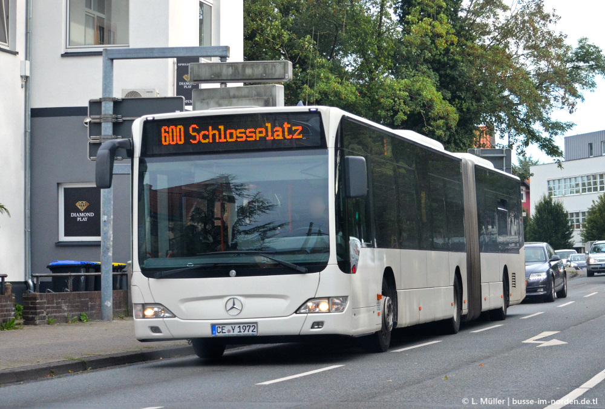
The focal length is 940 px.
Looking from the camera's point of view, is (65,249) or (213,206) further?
(65,249)

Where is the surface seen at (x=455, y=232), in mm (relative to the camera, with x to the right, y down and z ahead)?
(2669, 481, 16453)

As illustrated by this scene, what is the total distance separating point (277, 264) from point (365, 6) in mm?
25710

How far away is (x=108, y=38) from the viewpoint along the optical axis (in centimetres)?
2244

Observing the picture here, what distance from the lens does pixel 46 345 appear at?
1345 centimetres

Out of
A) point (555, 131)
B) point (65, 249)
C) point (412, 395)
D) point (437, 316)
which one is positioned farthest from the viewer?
point (555, 131)

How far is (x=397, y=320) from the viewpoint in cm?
1295

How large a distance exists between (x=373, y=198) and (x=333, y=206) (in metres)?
1.45

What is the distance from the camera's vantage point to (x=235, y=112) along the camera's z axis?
37.4ft

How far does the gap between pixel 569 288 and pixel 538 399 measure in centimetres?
3080

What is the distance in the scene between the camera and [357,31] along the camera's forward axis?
3381 cm

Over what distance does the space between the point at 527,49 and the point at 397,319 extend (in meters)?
28.2

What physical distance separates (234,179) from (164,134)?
1.13m

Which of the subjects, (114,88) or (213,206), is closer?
(213,206)

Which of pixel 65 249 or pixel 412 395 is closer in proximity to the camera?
pixel 412 395

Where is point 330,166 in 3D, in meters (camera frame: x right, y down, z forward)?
(0.32, -0.45, 10.98)

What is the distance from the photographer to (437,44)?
36156 millimetres

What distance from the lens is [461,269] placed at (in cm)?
1664

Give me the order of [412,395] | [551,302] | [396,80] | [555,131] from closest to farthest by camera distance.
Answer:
[412,395]
[551,302]
[396,80]
[555,131]

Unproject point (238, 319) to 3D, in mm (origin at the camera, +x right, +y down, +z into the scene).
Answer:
(-748, 1338, 10938)

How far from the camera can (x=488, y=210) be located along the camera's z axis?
19.2 meters

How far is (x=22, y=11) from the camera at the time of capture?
22.0 meters

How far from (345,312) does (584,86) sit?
35.0 metres
